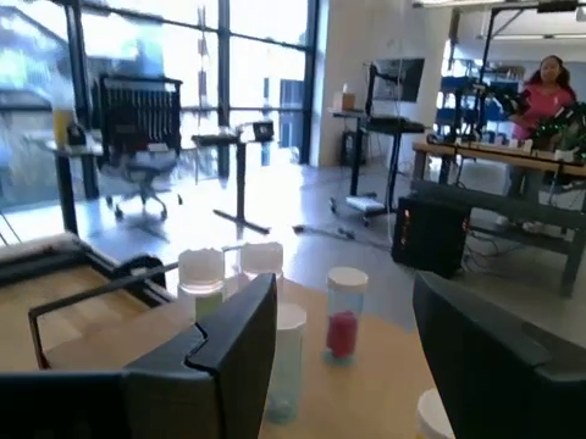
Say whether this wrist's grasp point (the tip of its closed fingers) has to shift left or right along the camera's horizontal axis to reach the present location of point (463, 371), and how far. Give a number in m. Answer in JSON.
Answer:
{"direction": "right", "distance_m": 0.018}

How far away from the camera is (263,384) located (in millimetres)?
87

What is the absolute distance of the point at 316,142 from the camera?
5.514 meters

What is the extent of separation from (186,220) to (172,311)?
3279 mm

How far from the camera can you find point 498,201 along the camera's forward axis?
264.7cm

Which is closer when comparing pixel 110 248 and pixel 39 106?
pixel 110 248

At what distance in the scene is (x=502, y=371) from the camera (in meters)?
0.065

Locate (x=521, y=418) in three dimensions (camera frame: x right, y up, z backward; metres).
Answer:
(0.036, -0.032, -0.060)

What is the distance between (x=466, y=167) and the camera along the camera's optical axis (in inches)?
129.94

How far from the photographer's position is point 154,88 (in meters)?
2.266

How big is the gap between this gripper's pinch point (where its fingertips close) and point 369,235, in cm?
326.8

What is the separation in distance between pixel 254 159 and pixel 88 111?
2.064 metres

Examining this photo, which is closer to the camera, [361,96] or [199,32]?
[361,96]

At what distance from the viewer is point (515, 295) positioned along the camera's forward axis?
2.423 meters

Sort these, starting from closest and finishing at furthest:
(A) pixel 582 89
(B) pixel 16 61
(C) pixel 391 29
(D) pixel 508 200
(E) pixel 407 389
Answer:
(E) pixel 407 389
(D) pixel 508 200
(B) pixel 16 61
(A) pixel 582 89
(C) pixel 391 29

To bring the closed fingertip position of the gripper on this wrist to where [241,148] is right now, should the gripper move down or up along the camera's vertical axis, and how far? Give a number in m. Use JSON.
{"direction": "up", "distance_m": 0.598}

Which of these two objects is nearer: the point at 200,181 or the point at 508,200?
the point at 508,200

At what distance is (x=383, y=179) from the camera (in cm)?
460.6

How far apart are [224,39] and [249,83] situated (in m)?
0.593

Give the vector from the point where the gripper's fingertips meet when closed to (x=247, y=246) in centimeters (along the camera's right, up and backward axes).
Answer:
(-5.0, -0.2, -18.6)

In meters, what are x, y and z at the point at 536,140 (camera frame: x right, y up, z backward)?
(1.693, 0.548, -2.645)

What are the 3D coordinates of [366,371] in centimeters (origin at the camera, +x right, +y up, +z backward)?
(4.9, -10.1, -26.1)

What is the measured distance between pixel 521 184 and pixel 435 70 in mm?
2342

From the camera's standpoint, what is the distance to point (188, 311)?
32.2 centimetres

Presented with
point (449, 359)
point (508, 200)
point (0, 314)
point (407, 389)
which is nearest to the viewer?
point (449, 359)

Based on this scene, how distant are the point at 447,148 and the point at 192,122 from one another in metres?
2.734

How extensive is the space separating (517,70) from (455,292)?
202.92 inches
